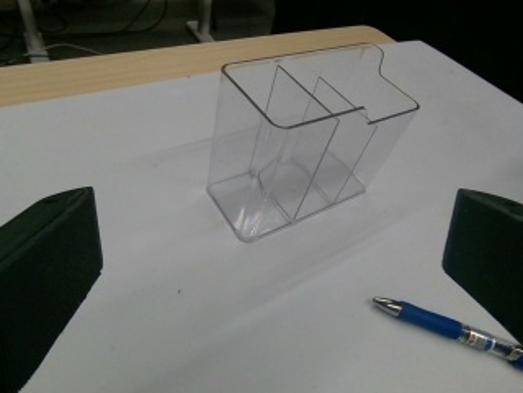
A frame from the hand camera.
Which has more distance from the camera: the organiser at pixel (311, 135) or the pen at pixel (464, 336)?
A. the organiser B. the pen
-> B. the pen
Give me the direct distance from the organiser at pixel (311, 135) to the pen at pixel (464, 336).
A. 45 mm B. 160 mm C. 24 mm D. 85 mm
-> B. 160 mm
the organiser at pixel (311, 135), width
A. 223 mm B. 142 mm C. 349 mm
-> B. 142 mm
